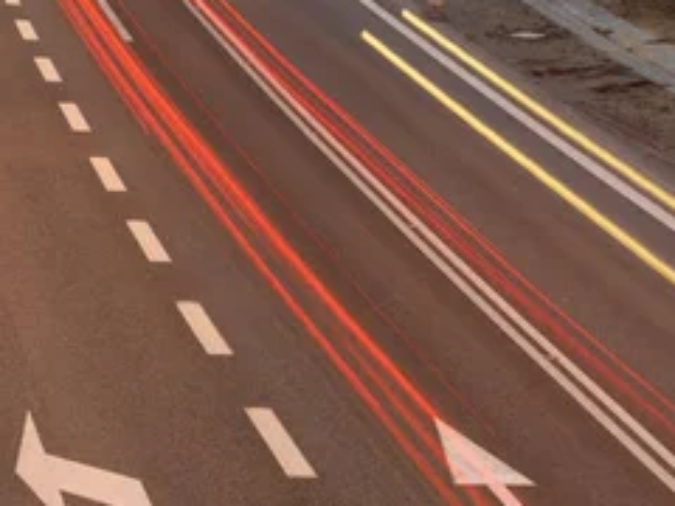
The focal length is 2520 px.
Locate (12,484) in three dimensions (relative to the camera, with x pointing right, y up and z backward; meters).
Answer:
(-2.71, -1.94, -21.10)

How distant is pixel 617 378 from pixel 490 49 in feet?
61.3

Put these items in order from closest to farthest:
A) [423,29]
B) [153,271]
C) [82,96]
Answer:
[153,271]
[82,96]
[423,29]

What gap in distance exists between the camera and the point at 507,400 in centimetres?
2371

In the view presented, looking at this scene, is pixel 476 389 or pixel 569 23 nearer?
pixel 476 389

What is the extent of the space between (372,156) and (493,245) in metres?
4.91

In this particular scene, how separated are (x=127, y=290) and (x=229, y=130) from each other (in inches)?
342

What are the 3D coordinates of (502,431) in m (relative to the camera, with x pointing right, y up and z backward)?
(1.48, -1.61, -22.78)

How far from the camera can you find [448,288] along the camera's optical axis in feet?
90.8

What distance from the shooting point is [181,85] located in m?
38.5

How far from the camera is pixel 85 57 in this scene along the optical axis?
40248mm

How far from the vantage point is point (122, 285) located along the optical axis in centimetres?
2734

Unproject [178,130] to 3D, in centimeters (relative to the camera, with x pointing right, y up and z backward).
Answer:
(-224, 172, -3544)

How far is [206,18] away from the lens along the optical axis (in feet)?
146

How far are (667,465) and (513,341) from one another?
3955 mm

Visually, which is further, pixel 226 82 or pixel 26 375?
pixel 226 82

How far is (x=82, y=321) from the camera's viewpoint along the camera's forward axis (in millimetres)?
25885

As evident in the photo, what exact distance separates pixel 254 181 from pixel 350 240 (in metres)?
3.20

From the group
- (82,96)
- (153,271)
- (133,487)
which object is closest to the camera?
(133,487)

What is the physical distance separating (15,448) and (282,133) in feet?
46.2

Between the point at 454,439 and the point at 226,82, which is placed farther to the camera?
the point at 226,82

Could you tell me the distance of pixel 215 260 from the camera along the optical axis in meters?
28.6

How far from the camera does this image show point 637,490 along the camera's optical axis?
21337 millimetres
